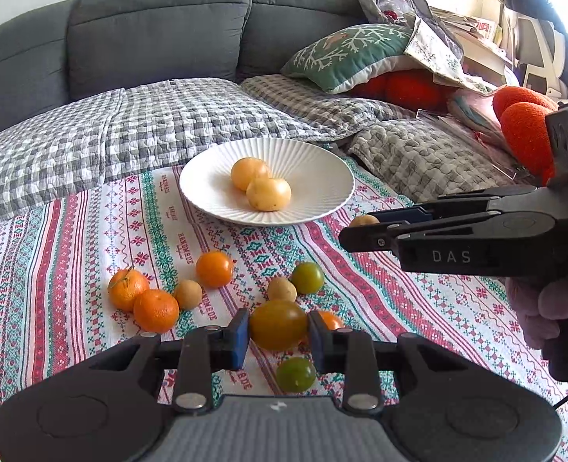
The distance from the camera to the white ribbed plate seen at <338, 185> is 35.4 cm.
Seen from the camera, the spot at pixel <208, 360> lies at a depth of 7.8 cm.
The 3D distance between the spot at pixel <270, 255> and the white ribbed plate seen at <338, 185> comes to 12.8 cm.
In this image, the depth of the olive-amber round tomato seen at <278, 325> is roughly 13.6 cm.
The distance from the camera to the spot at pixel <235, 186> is 36.0 cm.
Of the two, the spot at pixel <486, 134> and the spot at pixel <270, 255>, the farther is the spot at pixel <486, 134>.
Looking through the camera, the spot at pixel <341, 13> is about 85.4 cm away.
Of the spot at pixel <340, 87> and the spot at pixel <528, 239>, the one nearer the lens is the spot at pixel <528, 239>.
